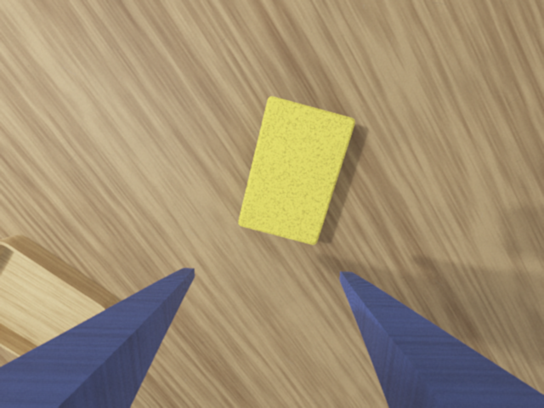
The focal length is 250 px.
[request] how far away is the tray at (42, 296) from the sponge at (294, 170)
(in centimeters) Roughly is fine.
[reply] 30 cm
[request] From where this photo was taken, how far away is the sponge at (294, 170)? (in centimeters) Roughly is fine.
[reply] 21 cm
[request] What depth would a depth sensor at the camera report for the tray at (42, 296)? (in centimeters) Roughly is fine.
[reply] 27 cm
